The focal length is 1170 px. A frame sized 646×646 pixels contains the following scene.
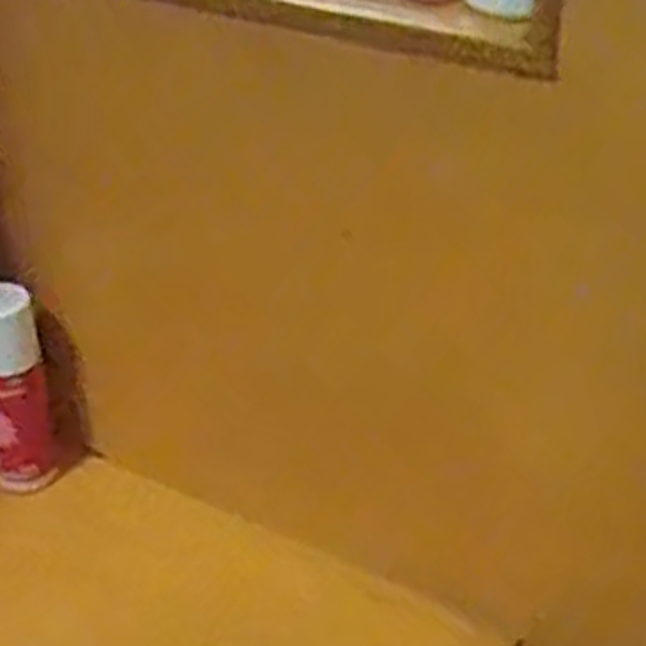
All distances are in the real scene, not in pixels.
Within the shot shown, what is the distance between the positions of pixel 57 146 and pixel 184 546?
0.740 feet

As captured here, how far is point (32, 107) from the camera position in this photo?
1.879 ft

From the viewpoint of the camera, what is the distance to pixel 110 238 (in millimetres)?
597

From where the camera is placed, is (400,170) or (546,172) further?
(400,170)

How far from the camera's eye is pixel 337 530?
61.0cm

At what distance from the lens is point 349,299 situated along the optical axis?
21.63 inches

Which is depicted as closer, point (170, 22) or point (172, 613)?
point (170, 22)

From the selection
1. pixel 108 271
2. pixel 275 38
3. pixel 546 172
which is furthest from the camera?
pixel 108 271

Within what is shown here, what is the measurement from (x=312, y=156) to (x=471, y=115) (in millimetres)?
91

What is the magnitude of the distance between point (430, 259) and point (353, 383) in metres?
0.089

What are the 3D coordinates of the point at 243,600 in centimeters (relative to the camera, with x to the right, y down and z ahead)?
(-4.3, 15.2, 63.8)

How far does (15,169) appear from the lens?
0.596m

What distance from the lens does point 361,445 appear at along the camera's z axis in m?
0.584

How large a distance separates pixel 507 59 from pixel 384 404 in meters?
0.197

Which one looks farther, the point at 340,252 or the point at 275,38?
the point at 340,252

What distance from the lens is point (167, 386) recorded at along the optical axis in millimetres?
626

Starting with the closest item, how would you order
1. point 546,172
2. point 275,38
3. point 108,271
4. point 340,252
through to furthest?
point 546,172 < point 275,38 < point 340,252 < point 108,271

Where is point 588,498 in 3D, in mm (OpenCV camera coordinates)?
(116, 76, 513)

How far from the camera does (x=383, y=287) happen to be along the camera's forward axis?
0.533 m

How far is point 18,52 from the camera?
559 millimetres

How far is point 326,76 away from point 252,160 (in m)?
0.067

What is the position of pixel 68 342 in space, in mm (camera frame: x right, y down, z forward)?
(-139, 11, 638)

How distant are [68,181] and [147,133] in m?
0.060
